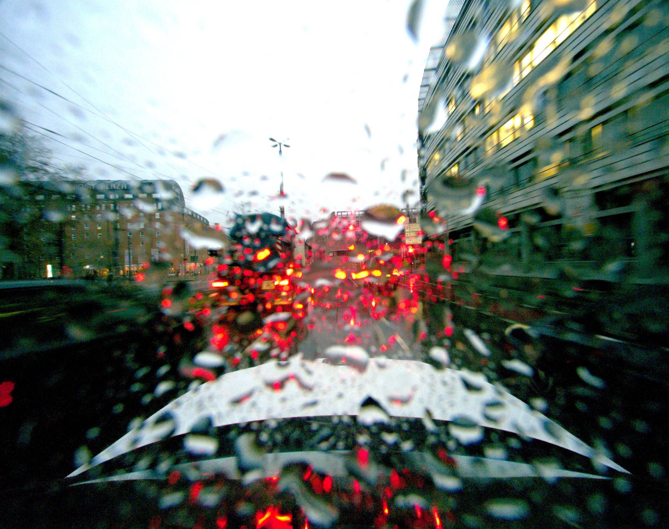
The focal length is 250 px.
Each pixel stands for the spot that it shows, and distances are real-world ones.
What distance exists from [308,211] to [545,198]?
10.4 metres

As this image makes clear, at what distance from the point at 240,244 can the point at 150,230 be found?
8244cm

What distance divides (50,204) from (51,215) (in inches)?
44.8

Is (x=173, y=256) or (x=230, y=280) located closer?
(x=230, y=280)

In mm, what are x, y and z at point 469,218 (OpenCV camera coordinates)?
(11365, -3824, 21759)

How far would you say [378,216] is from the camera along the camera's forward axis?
3600 cm

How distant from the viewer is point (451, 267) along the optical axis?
1077 inches

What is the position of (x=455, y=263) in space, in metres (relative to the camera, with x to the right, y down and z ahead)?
(12.59, 0.08, 27.19)

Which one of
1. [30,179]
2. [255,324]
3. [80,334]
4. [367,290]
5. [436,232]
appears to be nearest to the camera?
[80,334]

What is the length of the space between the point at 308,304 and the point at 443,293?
29294 millimetres

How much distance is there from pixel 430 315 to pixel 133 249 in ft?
271

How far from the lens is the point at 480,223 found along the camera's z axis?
2177cm

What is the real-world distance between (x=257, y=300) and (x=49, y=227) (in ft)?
123

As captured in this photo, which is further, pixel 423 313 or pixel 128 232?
pixel 128 232

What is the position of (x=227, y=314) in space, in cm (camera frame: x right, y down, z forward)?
(-368, 168, 825)

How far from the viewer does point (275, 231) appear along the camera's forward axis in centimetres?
906

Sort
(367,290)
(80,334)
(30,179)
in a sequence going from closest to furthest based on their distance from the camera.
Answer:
(80,334) → (30,179) → (367,290)

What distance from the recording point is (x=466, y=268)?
23.9 metres

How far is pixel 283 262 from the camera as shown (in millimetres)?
9373

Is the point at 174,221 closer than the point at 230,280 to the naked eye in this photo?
No

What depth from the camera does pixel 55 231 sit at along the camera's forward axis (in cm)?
2902

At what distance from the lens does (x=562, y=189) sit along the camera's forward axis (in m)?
10.5

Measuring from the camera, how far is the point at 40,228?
1112 inches
